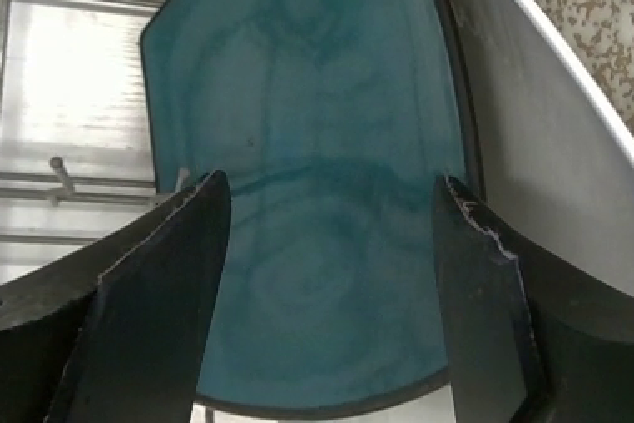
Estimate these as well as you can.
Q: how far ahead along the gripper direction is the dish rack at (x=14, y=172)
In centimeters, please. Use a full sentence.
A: The dish rack at (x=14, y=172) lies ahead of the gripper tips, along the gripper axis, by 9.8 centimeters.
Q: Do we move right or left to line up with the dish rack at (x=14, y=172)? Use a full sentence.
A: To grasp the dish rack at (x=14, y=172), the jaws have to slide left.
